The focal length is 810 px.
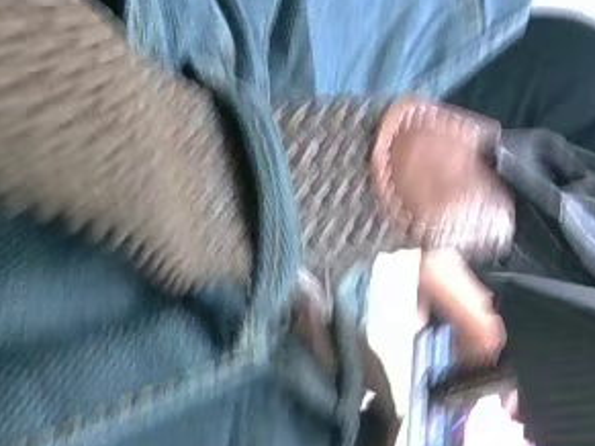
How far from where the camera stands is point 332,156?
18.6cm

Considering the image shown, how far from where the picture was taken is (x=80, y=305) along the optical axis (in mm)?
127

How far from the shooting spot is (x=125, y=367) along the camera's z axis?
139mm

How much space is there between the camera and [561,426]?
9.9 cm

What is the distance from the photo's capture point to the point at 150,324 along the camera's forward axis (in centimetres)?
14.6

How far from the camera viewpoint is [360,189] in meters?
0.191

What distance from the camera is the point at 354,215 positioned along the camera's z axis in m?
0.190
